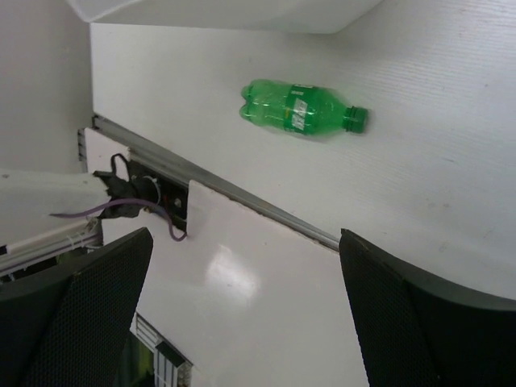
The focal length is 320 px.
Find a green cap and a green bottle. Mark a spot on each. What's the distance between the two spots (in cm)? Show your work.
Green cap: at (355, 118), depth ≈ 37.4 cm
Green bottle: at (310, 110), depth ≈ 37.5 cm
Difference in the image plane ≈ 5.4 cm
Depth difference = 37.5 − 37.4 = 0.1 cm
Total distance = √(difference in the image plane² + depth difference²) = √(5.4² + 0.1²) = 5.4 cm
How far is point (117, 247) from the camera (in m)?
0.115
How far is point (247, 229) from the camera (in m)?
0.556
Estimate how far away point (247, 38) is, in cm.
46.1
